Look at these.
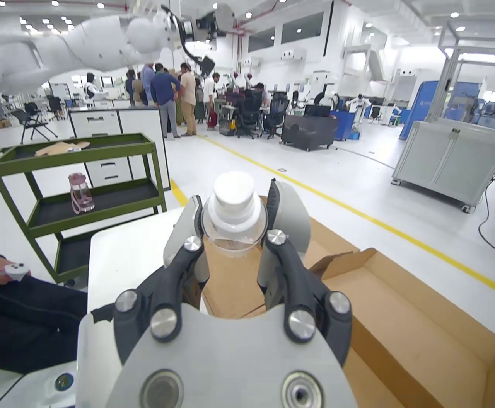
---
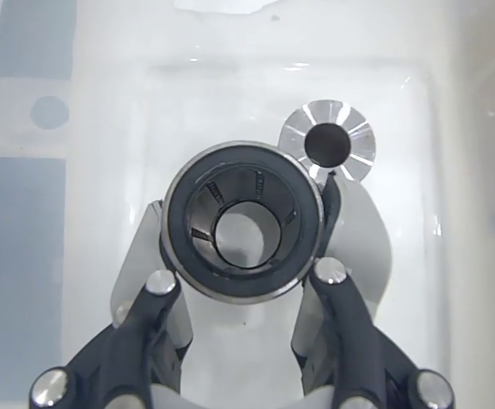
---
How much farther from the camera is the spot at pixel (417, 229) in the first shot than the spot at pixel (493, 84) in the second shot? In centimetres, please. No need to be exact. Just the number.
150
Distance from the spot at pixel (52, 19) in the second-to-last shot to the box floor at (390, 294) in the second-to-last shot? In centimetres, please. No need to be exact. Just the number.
849
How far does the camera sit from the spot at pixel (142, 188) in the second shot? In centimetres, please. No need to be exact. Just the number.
18
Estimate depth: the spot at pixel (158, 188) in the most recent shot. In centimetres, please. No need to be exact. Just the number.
17
